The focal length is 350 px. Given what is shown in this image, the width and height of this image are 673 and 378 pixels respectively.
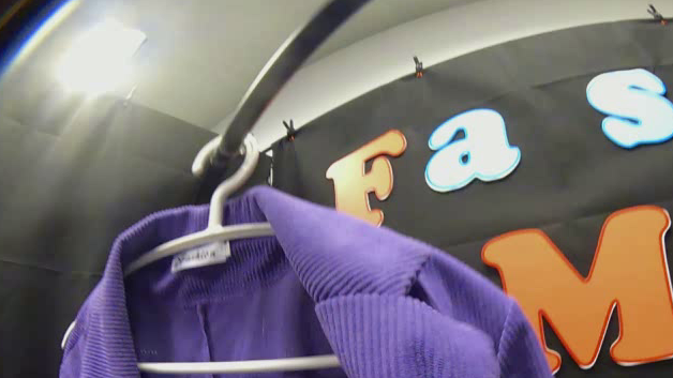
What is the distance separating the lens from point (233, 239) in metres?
0.24

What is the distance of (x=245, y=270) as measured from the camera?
234 mm

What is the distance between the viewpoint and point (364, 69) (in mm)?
1836

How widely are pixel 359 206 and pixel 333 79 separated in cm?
125.5

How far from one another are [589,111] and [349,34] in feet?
5.84

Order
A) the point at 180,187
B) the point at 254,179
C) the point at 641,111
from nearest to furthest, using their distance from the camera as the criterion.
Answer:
the point at 641,111, the point at 180,187, the point at 254,179

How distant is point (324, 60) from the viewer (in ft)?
7.17

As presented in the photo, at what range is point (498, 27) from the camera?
143.9 centimetres

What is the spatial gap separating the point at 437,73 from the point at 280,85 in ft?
3.06

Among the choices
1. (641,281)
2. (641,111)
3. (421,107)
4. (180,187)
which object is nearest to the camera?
(641,281)

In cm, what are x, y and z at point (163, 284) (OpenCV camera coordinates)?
(-14.8, 7.2, 24.7)

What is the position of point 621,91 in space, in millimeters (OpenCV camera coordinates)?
(604, -314, 573)

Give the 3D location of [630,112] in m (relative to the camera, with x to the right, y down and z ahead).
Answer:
(0.598, -0.243, 0.537)

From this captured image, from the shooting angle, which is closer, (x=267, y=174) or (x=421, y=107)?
(x=421, y=107)

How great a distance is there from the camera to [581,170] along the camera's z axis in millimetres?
571

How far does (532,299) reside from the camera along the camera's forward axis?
0.53 meters

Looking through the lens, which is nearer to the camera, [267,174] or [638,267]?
[638,267]

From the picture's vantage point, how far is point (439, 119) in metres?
0.91

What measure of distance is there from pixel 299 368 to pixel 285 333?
0.03 m

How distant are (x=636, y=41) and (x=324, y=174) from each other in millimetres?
1060

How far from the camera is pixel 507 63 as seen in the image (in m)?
0.84

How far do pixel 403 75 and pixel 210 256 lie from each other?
1.16 metres

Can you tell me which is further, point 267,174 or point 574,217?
point 267,174
